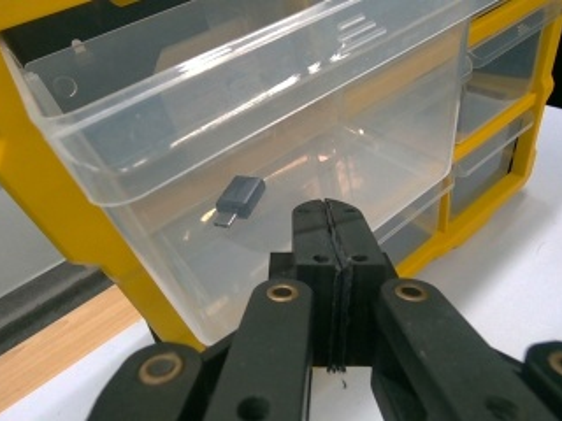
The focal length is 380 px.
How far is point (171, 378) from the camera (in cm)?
5.5
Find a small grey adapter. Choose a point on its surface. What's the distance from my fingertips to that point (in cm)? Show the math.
Where the fingertips would meet: at (316, 235), depth ~ 11.4 cm
Small grey adapter: at (239, 200), depth ~ 14.5 cm
Ahead = object depth - fingertip depth = 14.5 - 11.4 = 3.1 cm
Right of the fingertips ~ -2.6 cm
Down from the fingertips ~ -1.1 cm
Distance = sqrt(ahead**2 + right**2 + down**2) = sqrt(3.1**2 + (-2.6)**2 + (-1.1)**2) = 4.2 cm
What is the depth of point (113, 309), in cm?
44.6
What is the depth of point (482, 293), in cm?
34.1
